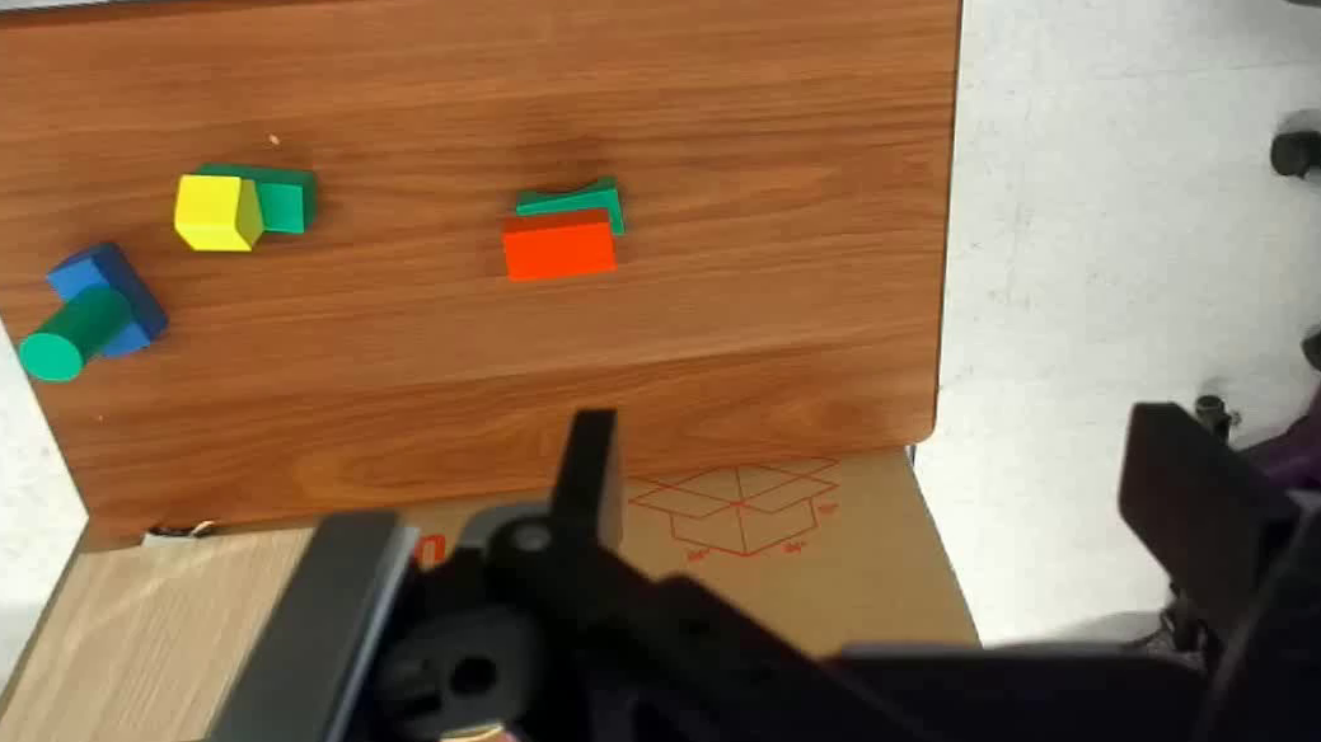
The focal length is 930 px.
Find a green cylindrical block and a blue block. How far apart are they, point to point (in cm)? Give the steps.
Green cylindrical block: pixel (73, 336), depth ≈ 48.0 cm
Blue block: pixel (94, 268), depth ≈ 52.3 cm
Difference in the image plane ≈ 4.2 cm
Depth difference = 52.3 - 48.0 = 4.3 cm
Distance = √(difference in the image plane² + depth difference²) = √(4.2² + 4.3²) = 6.0 cm
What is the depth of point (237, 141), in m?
0.53
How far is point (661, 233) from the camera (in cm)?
58.1
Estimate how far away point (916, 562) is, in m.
0.60
